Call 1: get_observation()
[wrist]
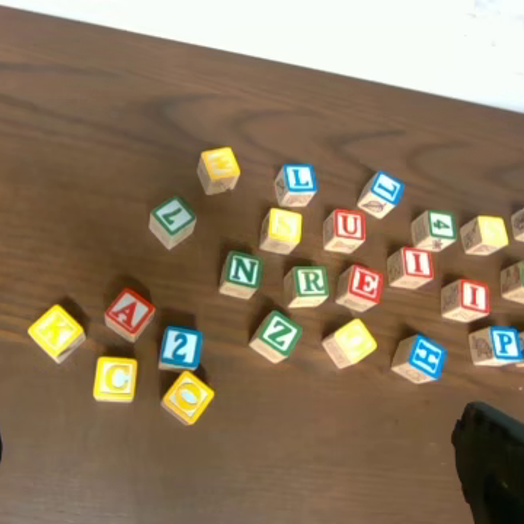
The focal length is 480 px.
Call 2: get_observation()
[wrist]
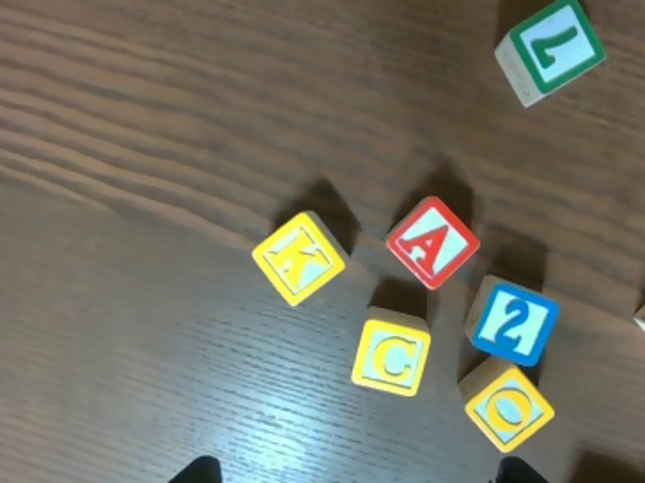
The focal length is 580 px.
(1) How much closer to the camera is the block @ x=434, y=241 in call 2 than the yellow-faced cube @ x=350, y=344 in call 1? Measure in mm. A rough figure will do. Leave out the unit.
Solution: 158
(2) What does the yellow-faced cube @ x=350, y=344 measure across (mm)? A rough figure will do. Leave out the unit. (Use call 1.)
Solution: 39
